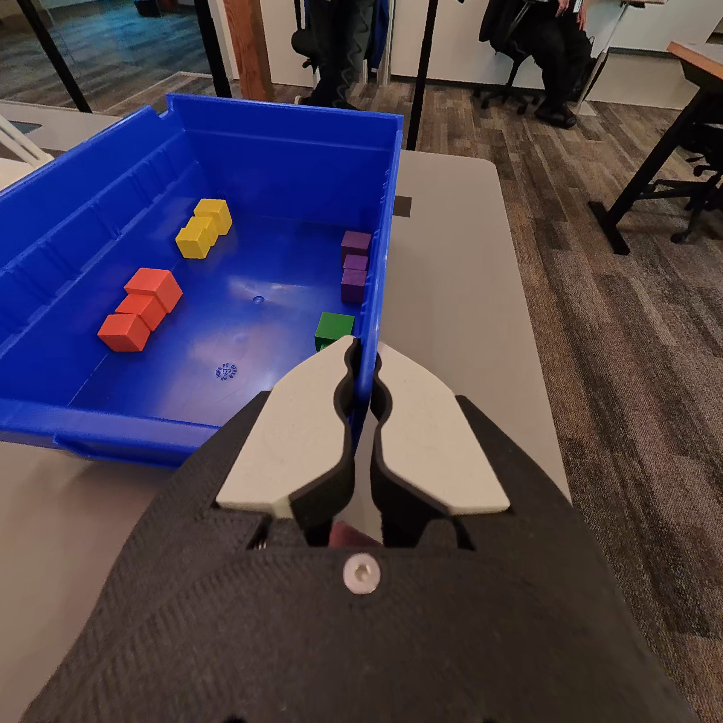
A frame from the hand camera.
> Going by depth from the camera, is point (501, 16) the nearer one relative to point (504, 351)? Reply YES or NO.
NO.
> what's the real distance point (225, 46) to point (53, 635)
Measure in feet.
About 15.1 ft.
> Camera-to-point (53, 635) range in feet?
About 0.5 ft.
